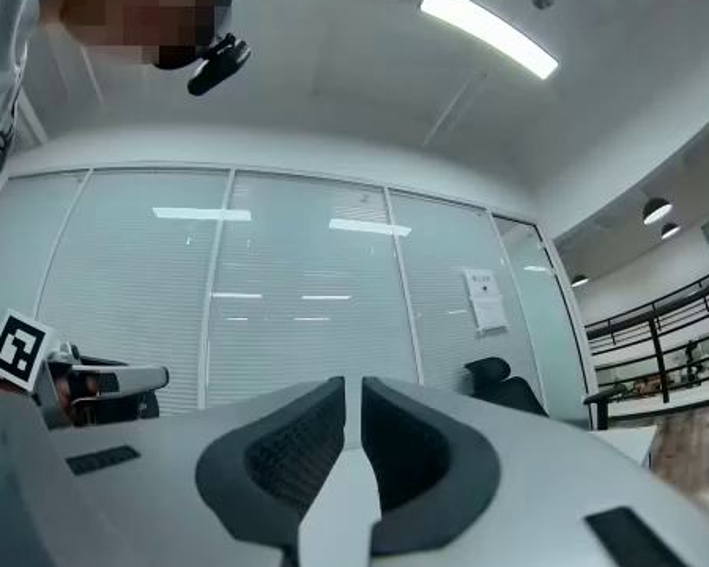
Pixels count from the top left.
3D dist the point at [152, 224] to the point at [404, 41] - 259 cm
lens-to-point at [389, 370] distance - 130 cm
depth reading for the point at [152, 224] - 111 cm
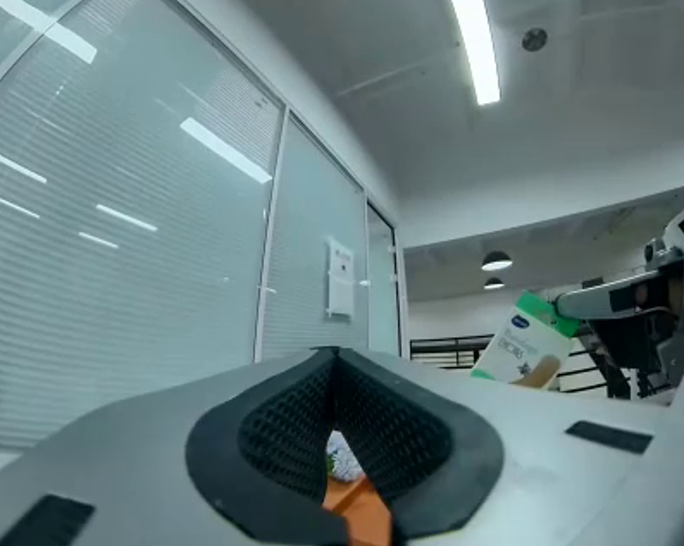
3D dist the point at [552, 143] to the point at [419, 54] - 208 cm
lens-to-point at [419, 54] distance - 201 cm
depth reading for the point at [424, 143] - 325 cm
